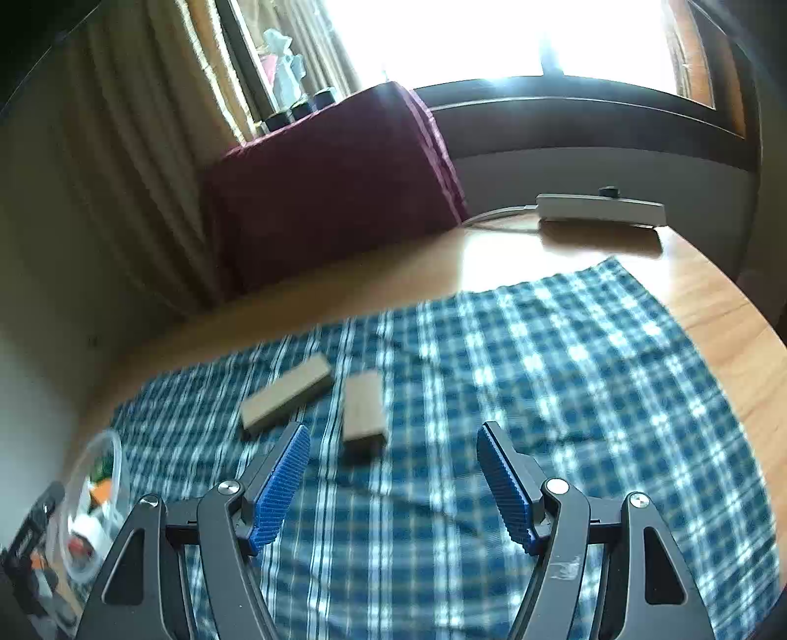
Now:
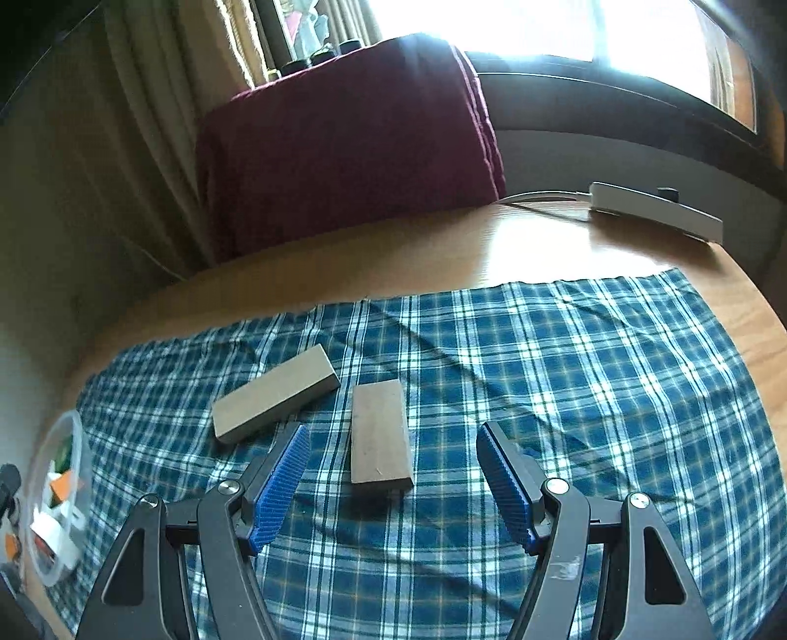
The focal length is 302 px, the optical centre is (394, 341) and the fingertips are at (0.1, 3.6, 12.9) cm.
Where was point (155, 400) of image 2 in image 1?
[187, 413]
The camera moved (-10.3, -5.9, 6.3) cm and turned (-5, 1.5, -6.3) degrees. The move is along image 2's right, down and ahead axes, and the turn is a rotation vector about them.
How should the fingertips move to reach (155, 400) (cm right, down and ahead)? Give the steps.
Same point in image 1: (187, 413)
Lens distortion: too large to triangulate
Depth by eye ≈ 23.3 cm
Right of the camera ≈ -24.6 cm
Down from the camera ≈ 6.0 cm
From the fingertips = (right, down, depth) − fingertips = (-24.6, 6.0, 23.3) − (0.1, 3.6, 12.9) = (-24.7, 2.4, 10.4) cm
Would closing now pinch that exact spot? no
